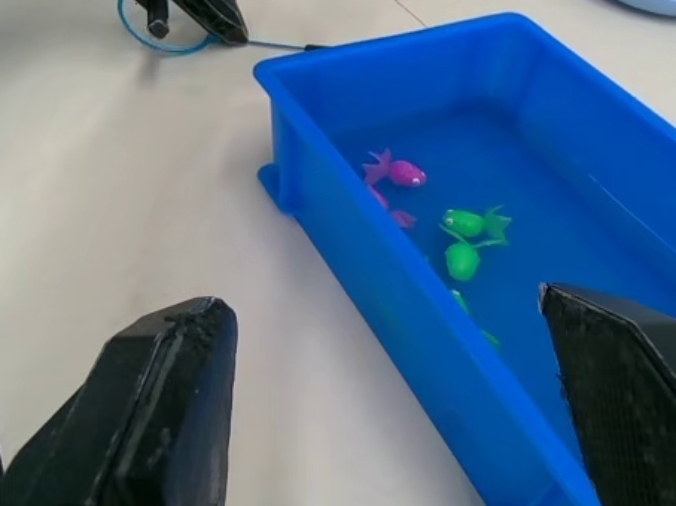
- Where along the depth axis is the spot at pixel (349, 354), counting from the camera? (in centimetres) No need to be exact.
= 31
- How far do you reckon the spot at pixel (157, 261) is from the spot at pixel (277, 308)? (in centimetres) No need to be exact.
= 8
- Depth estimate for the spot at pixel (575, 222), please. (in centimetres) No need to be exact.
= 36
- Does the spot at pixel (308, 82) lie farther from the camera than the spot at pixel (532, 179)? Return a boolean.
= false
